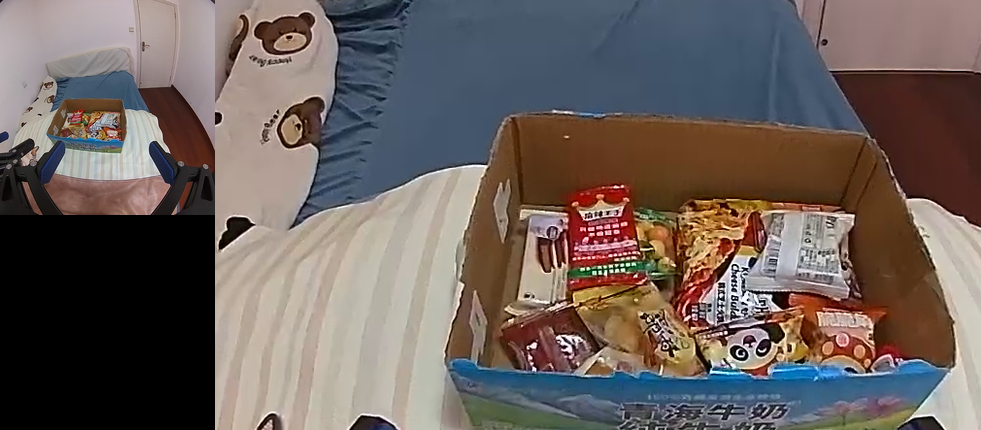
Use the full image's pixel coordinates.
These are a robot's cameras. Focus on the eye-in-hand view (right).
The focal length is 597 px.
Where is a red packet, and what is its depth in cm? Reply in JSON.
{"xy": [604, 236], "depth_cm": 49.2}
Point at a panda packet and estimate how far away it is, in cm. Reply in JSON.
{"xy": [754, 342], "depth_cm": 43.3}
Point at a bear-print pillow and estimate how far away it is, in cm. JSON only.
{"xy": [253, 151], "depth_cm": 107.5}
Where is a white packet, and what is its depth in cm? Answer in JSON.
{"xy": [803, 251], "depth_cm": 47.3}
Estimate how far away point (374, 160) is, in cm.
116.2
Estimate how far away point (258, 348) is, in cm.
44.7
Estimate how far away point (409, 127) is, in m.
1.23
